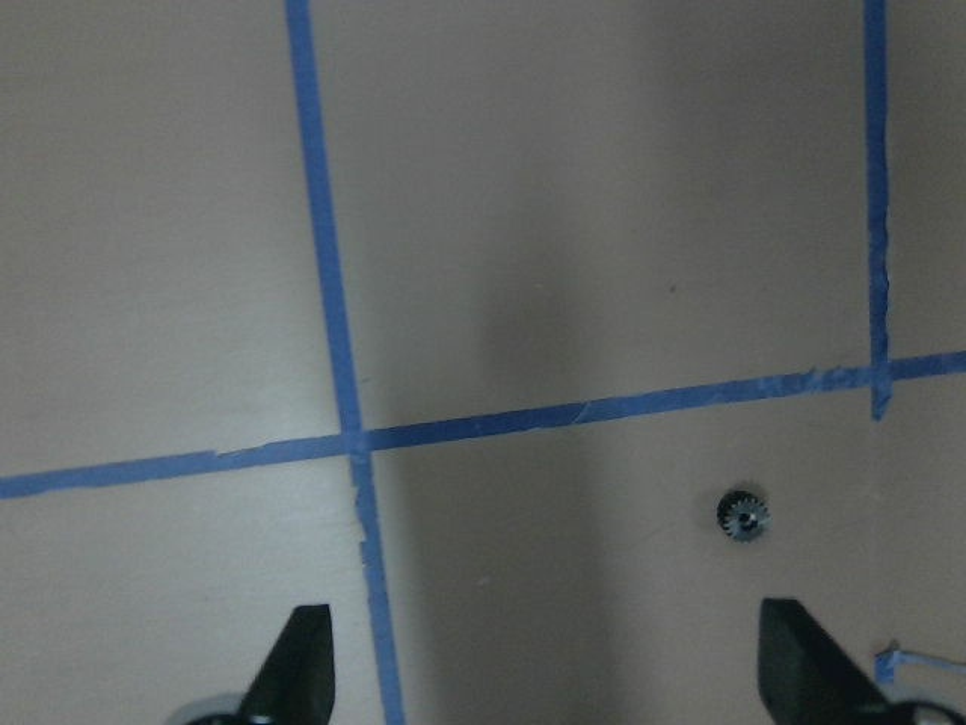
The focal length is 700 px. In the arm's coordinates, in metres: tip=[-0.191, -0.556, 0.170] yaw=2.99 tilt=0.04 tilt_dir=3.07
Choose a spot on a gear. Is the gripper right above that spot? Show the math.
Gear: pixel (743, 514)
Going straight down, the gripper lands at: (502, 450)
Gap right in the image ≈ 0.112 m
Gap up in the image ≈ -0.034 m
Image right, in the arm's axes = (cos(yaw), sin(yaw)) = (cos(2.99), sin(2.99)) = (-0.989, 0.151)
Image up, in the arm's axes = (-sin(yaw), cos(yaw)) = (-0.151, -0.989)
Move = gap right × image right + gap up × image up = 0.112 × (-0.989, 0.151) + (-0.034) × (-0.151, -0.989) = (-0.106, 0.051) m
New position = tip + move = (-0.191, -0.556) + (-0.106, 0.051) = (-0.297, -0.505) m
Length of the move = √((-0.106)² + 0.051²) = 0.118 m
Lined up (within 0.02 m)? 0.118 ≥ 0.02, so no
